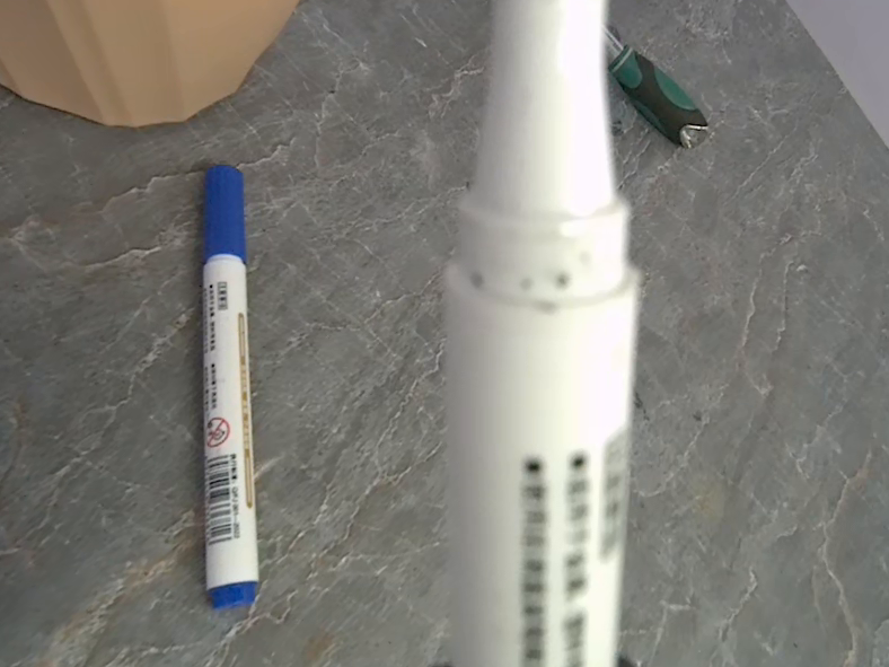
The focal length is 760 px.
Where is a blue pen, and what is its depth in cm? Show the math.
Position in the image: (229, 447)
Opposite edges: (219, 166), (233, 606)
Span in the image = sqrt((233 - 219)**2 + (606 - 166)**2) = 440 px
Real span ~ 13.7 cm
Depth = focal length * real span / span in the image = 760 * 13.7 / 440 = 23.7 cm
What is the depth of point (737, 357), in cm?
38.5
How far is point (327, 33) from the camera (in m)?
0.335
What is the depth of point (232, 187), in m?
0.270
